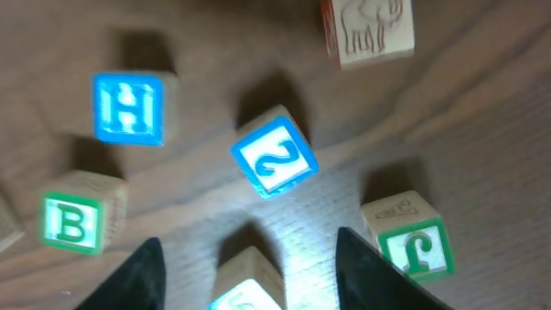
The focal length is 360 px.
[request] Is the pale picture cube near <404, 222> positioned less than 20 centimetres from the arm's fingertips? Answer yes or no.
[reply] yes
